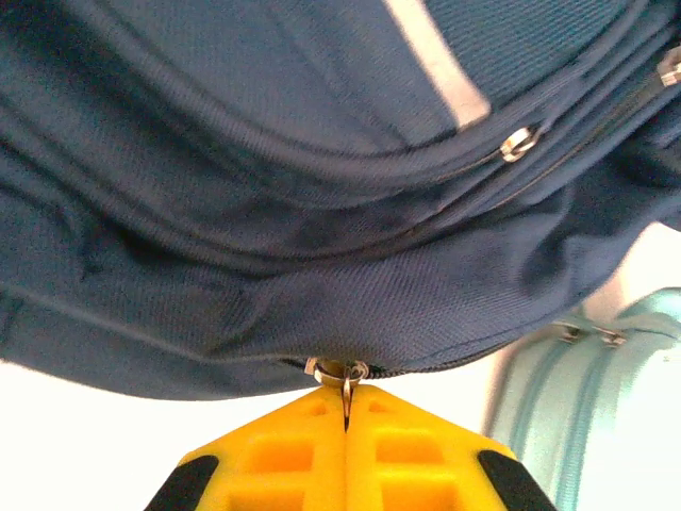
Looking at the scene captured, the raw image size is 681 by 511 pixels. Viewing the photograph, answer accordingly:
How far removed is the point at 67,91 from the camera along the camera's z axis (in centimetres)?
8.2

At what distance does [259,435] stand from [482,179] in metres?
0.08

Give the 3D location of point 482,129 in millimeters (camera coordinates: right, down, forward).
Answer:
(32, -28, 93)

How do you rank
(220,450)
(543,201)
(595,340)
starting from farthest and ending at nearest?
(595,340), (543,201), (220,450)

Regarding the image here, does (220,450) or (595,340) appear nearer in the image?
(220,450)

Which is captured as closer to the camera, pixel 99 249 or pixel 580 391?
pixel 99 249

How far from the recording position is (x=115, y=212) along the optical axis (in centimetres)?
9.0

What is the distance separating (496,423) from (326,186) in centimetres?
15.1

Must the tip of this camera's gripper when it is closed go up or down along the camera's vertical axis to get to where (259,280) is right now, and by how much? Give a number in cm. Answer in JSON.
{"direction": "up", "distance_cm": 2.8}

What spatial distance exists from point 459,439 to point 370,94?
0.07 meters

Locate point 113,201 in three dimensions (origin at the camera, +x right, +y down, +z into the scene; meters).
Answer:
(-0.049, -0.011, 0.089)

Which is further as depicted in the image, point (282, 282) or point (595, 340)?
point (595, 340)

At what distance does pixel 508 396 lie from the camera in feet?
0.60

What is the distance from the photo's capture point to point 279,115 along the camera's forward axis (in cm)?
7.9

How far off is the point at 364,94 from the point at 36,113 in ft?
0.21

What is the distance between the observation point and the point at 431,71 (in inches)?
3.43

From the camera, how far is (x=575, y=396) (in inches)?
6.15

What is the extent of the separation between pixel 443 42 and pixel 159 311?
86 mm

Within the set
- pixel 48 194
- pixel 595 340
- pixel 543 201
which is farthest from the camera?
pixel 595 340

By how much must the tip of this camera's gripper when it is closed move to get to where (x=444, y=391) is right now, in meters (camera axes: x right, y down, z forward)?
(0.045, 0.027, 0.094)

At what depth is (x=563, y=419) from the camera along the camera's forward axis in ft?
0.51

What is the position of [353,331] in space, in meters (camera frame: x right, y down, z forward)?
(0.003, 0.018, 0.094)

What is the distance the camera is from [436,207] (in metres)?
0.10

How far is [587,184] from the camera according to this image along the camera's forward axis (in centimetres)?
13.0

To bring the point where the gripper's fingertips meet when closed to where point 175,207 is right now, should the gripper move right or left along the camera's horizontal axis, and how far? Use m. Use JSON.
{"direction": "left", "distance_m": 0.037}

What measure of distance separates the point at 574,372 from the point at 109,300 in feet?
0.53

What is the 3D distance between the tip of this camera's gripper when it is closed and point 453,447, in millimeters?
33
